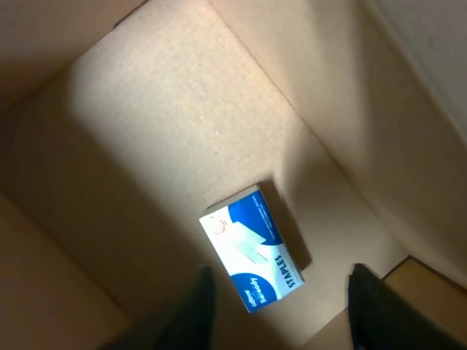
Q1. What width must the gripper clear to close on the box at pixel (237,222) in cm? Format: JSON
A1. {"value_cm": 2.8}

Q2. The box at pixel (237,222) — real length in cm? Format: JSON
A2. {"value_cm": 5.3}

